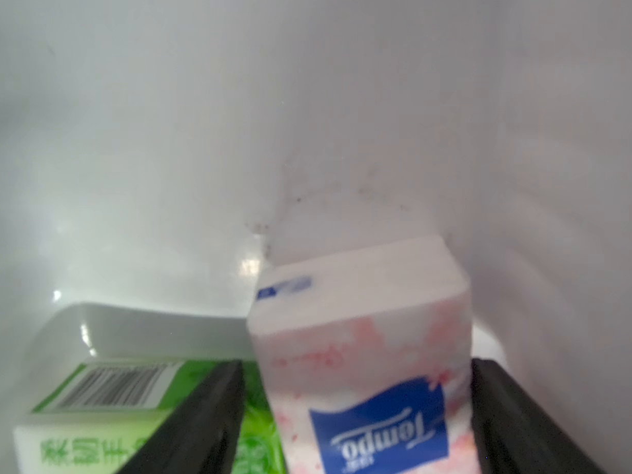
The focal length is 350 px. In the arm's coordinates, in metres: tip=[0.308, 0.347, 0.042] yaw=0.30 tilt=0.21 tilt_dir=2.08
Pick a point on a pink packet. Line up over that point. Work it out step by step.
Pink packet: pixel (376, 430)
Where the gripper would land: (351, 385)
Offset right in the image ≈ 0.005 m
Offset up in the image ≈ -0.003 m
Image right, in the arm's axes = (cos(yaw), sin(yaw)) = (cos(0.30), sin(0.30)) = (0.955, 0.296)
Image up, in the arm's axes = (-sin(yaw), cos(yaw)) = (-0.296, 0.955)
Move = offset right × image right + offset up × image up = 0.005 × (0.955, 0.296) + (-0.003) × (-0.296, 0.955) = (0.006, -0.001) m
New position = tip + move = (0.308, 0.347) + (0.006, -0.001) = (0.314, 0.346) m
Length of the move = √(0.006² + (-0.001)²) = 0.006 m
Lined up already (within 0.02 m)? 0.006 < 0.02, so yes
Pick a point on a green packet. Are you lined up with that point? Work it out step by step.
Green packet: pixel (100, 410)
Where the gripper would land: (351, 385)
Offset right in the image ≈ -0.068 m
Offset up in the image ≈ -0.005 m
Image right, in the arm's axes = (cos(yaw), sin(yaw)) = (cos(0.30), sin(0.30)) = (0.955, 0.296)
Image up, in the arm's axes = (-sin(yaw), cos(yaw)) = (-0.296, 0.955)
Move = offset right × image right + offset up × image up = -0.068 × (0.955, 0.296) + (-0.005) × (-0.296, 0.955) = (-0.063, -0.025) m
New position = tip + move = (0.308, 0.347) + (-0.063, -0.025) = (0.245, 0.322) m
Length of the move = √((-0.063)² + (-0.025)²) = 0.068 m
Lined up (within 0.02 m)? 0.068 ≥ 0.02, so no
